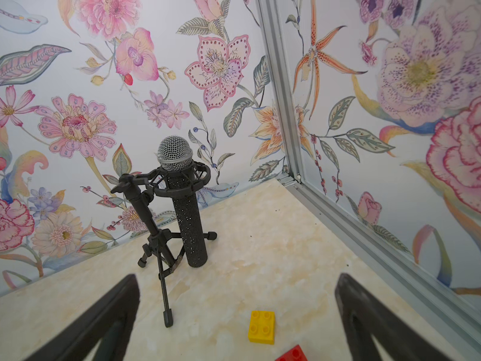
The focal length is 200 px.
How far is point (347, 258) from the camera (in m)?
0.314
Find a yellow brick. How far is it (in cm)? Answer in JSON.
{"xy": [261, 327], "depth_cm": 25.9}
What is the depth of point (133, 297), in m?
0.090
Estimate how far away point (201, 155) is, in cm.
54.7
